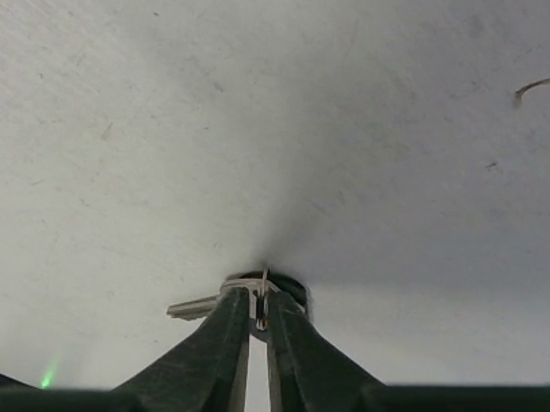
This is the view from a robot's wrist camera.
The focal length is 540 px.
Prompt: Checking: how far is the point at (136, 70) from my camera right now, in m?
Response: ~0.10 metres.

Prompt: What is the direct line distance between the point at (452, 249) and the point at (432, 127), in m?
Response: ~0.04 metres.

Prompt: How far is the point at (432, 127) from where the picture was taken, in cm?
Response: ~10 centimetres.

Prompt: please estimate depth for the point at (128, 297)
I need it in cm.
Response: ~19 centimetres.

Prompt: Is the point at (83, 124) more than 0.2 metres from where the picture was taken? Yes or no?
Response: No.

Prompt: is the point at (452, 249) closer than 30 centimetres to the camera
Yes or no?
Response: Yes.

